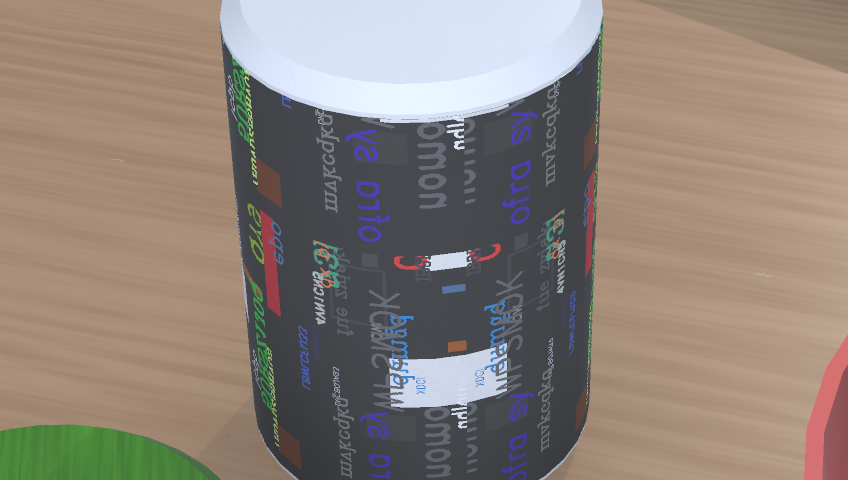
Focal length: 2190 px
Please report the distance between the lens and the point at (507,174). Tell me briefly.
The estimated depth of the point at (507,174) from the camera is 0.409 metres.
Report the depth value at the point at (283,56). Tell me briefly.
The camera is separated from the point at (283,56) by 0.404 metres.
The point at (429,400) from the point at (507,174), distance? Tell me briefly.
The point at (507,174) lies at a distance from the point at (429,400) of about 0.055 metres.
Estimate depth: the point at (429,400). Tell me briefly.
From where the picture was taken, the point at (429,400) is about 0.438 metres away.
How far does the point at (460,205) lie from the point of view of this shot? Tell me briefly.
Looking through the camera, the point at (460,205) is about 0.409 metres away.
